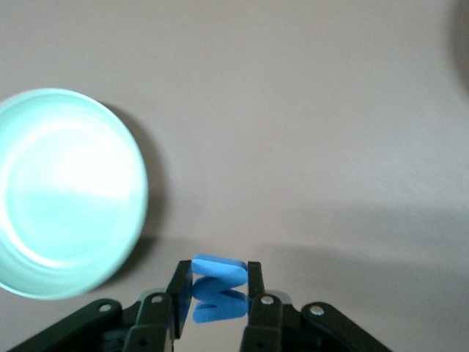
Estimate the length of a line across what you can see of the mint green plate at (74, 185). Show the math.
Actual size ≈ 19.0 cm
Opposite edges: (74, 92), (74, 295)
Size in the image = 295 − 92 = 203 px
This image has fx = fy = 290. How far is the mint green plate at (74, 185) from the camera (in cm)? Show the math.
Depth = focal length × actual size / size in the image = 290 × 19.0 / 203 = 27.1 cm
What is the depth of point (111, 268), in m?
0.26
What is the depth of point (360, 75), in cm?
26.6
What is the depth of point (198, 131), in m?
0.28
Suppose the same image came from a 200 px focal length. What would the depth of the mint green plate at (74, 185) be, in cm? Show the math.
Depth = focal length × actual size / size in the image = 200 × 19.0 / 203 = 18.7 cm
